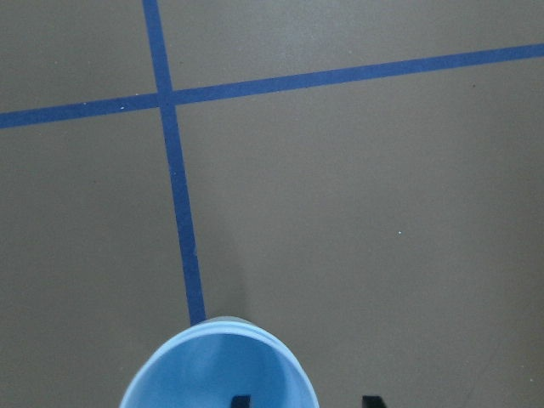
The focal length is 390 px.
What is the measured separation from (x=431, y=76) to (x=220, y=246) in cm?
19.1

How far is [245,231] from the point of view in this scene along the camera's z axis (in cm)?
25.7

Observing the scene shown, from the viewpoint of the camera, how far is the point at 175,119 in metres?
0.260

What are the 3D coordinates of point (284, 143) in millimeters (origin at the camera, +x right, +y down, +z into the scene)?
(8, -40, 266)

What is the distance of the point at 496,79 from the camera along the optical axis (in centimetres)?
28.5

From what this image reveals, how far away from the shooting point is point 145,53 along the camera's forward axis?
0.862 ft

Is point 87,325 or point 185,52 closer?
point 87,325

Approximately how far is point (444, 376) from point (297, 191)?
15.8 centimetres

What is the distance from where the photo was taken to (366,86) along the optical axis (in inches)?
10.86

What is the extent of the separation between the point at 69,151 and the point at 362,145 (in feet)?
0.635

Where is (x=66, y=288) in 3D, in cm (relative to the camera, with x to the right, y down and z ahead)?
(-12.7, 5.3, 24.2)

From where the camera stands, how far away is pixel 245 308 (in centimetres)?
25.1

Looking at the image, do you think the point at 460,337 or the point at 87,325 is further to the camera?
the point at 460,337

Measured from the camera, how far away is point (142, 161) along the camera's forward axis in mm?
255

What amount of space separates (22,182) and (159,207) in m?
0.086

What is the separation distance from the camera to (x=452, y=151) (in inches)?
10.86

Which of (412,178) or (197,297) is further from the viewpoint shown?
(412,178)

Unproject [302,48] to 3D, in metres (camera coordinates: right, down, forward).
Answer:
(0.021, -0.107, 0.274)

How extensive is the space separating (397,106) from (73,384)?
0.908 ft

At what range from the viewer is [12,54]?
0.834ft
